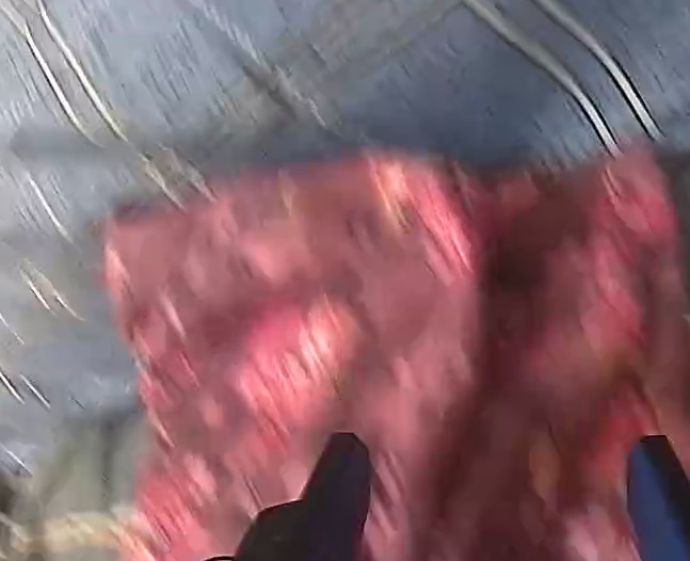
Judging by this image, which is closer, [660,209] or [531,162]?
[660,209]

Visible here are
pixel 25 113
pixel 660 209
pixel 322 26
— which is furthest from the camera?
pixel 25 113

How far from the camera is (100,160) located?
28.1 cm

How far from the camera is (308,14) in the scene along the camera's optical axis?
19.9 cm

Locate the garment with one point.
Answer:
(436, 358)

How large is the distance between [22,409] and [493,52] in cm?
49.9

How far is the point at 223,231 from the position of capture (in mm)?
258

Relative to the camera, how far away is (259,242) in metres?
0.244

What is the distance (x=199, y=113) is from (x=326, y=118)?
0.053 meters

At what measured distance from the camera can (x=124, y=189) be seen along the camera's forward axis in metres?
0.288

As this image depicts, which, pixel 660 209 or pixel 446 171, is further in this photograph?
pixel 446 171

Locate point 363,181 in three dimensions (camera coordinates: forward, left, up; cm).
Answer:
(22.4, -0.6, 3.4)

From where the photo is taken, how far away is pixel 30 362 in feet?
1.491

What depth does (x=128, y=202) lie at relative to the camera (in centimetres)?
29.4

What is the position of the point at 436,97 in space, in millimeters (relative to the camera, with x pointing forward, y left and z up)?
(208, -29, 60)

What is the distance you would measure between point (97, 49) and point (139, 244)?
3.43 inches

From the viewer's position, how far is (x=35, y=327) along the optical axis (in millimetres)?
416

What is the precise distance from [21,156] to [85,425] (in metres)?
0.267
